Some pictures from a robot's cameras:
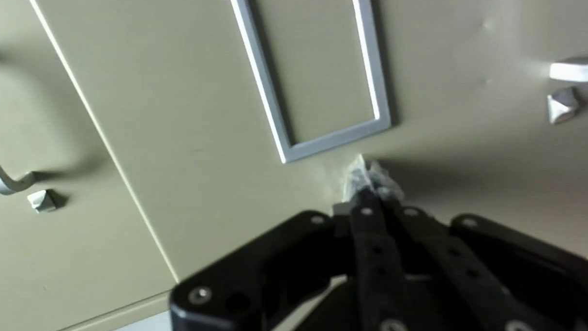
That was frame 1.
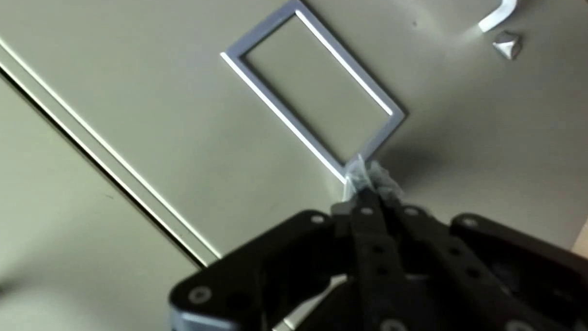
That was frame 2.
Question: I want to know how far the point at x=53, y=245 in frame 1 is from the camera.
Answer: about 273 mm

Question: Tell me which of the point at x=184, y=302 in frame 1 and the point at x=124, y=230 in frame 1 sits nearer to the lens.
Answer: the point at x=184, y=302 in frame 1

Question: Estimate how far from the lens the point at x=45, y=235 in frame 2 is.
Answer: about 203 mm

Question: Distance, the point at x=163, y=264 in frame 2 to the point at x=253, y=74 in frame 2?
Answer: about 129 mm

